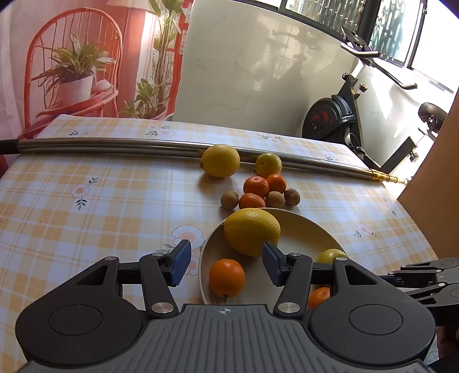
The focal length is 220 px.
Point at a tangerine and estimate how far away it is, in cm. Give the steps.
Pixel: (227, 277)
Endpoints: (212, 264), (240, 292)
Size in the image = sqrt((240 - 212)**2 + (292 - 264)**2) = 40 px
Real size ~ 3.7 cm
Depth = focal length * real size / size in the image = 220 * 3.7 / 40 = 20.4 cm
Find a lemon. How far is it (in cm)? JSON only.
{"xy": [252, 231], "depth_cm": 21.7}
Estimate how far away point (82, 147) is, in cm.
31.5
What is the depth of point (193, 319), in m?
0.055
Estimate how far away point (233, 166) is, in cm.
33.3
